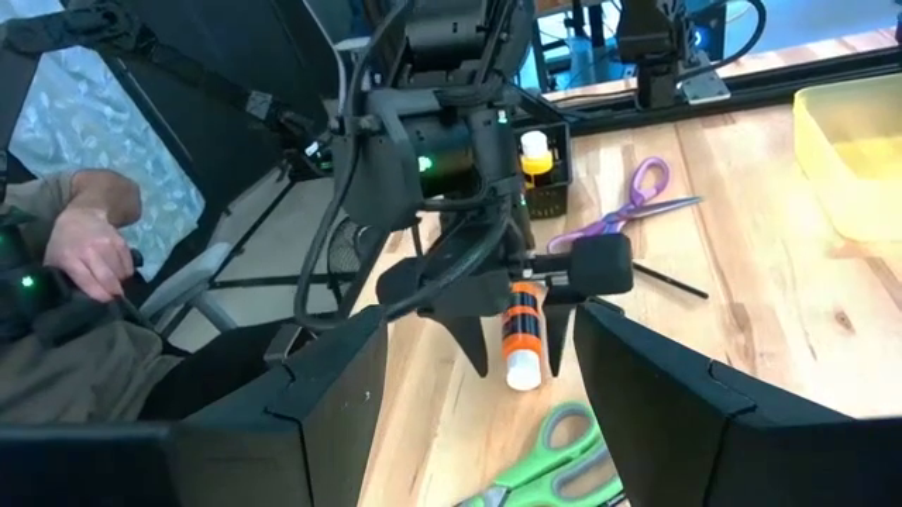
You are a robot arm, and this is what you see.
- If the gripper ignored the item closer to the image's top edge, which of the white cap near <524, 365> or the purple scissors would it pick?
= the white cap
- In a NumPy image array indexed as img[row, col] with row 0 at the top, is the row index of the white cap near <524, 365> larger than that of the purple scissors?
= yes
- Moving the purple scissors away from the photo's centre by pulling: which side is the puller on, right or left?
= right
